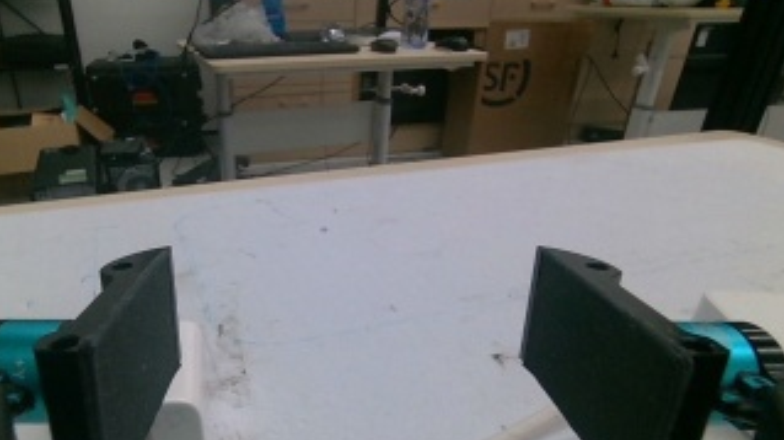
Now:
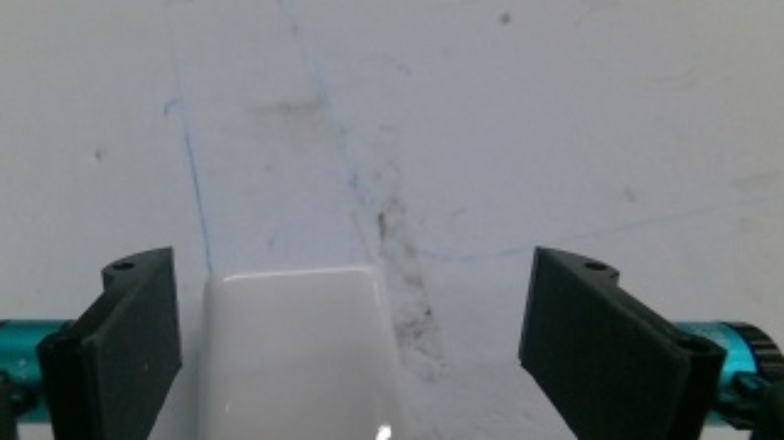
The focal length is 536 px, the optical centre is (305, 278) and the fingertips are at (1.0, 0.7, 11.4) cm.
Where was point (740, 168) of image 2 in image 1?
[466, 292]
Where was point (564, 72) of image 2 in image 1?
[358, 252]
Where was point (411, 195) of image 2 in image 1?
[243, 314]
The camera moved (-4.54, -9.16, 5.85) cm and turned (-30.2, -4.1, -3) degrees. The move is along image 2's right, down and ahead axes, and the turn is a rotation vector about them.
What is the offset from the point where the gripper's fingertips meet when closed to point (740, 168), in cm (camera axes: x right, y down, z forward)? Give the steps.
In image 1: (466, 292)
Lens distortion: small
Corrected for the turn = (466, 292) rotated by (30.2, 4.1, 3) degrees = (542, -8)
Disparity in x = 542 - 740 = -198 px
Pixels from centre = 542 - 305 = 237 px
Depth = (focal length * move right - pixels from centre * move ahead) / disparity = (536 * (-4.54) - 237 * 5.85) / (-198) = (-2433.44 - 1386.45) / (-198) = -3819.89 / (-198) = 19.3 cm
Right of the camera: about 15.9 cm
Down from the camera: about -4.0 cm
From the fingertips = (right, down, depth) - fingertips = (15.9, -4.0, 19.3) - (1.0, 0.7, 11.4) = (14.9, -4.7, 7.9) cm
Is that point where the fingertips would close? no
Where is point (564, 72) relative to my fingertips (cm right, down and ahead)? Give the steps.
In image 1: (358, 252)
Lens distortion: small
Corrected for the turn = (358, 252) rotated by (30.2, 4.1, 3) degrees = (422, -67)
Disparity in x = 422 - 564 = -142 px
Pixels from centre = 422 - 305 = 117 px
Depth = (focal length * move right - pixels from centre * move ahead) / disparity = (536 * (-4.54) - 117 * 5.85) / (-142) = (-2433.44 - 684.45) / (-142) = -3117.89 / (-142) = 22.0 cm
Right of the camera = (x - centre x) * depth / focal length = (564 - 305) * 22.0 / 536 = 10.6 cm
Down from the camera = (y - centre y) * depth / focal length = (72 - 278) * 22.0 / 536 = -8.5 cm
From the fingertips = (right, down, depth) - fingertips = (10.6, -8.5, 22.0) - (1.0, 0.7, 11.4) = (9.6, -9.2, 10.6) cm
Is that point where the fingertips would close? no
